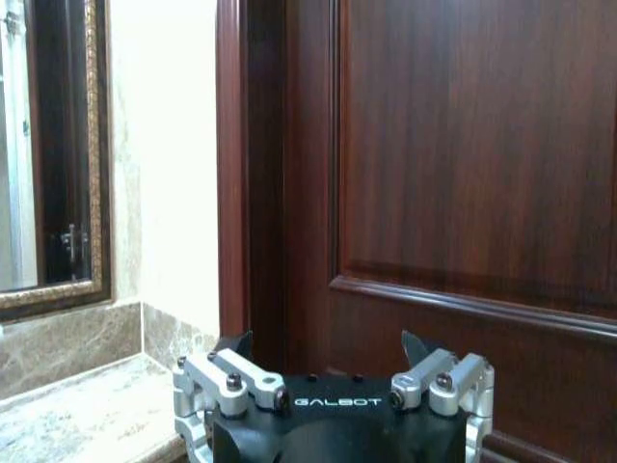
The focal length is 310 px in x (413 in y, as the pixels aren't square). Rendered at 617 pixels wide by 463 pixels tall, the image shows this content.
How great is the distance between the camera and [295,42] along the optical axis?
2.153ft

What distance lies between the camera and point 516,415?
429mm

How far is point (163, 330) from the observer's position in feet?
2.694

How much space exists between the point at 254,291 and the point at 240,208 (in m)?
0.129

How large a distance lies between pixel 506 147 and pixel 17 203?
8.078 feet

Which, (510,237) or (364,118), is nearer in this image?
(510,237)

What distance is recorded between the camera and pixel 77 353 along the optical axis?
780 mm

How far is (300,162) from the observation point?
0.658 meters

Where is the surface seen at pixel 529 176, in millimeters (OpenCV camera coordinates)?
(288, -58, 412)

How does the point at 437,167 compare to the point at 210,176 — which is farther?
the point at 210,176

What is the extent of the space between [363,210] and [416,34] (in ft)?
0.752

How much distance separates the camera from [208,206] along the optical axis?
2.318 ft

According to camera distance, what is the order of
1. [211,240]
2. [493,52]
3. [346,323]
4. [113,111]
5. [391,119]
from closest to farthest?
[493,52], [391,119], [346,323], [211,240], [113,111]

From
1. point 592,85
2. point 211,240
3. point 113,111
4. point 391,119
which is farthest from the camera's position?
point 113,111

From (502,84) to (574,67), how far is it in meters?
0.074

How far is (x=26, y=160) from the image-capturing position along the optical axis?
171.3 cm

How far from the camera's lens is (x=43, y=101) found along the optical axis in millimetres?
1571

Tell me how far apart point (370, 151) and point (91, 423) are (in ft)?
2.190

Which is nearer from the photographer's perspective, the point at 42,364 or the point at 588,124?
the point at 588,124

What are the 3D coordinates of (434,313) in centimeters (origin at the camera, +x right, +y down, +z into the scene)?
(19.6, 9.2, 49.7)

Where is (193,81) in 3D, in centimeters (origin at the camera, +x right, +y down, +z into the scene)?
(-27.6, -27.2, 74.5)

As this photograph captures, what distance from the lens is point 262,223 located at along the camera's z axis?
0.645 m

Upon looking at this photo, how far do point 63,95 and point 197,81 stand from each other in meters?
1.369
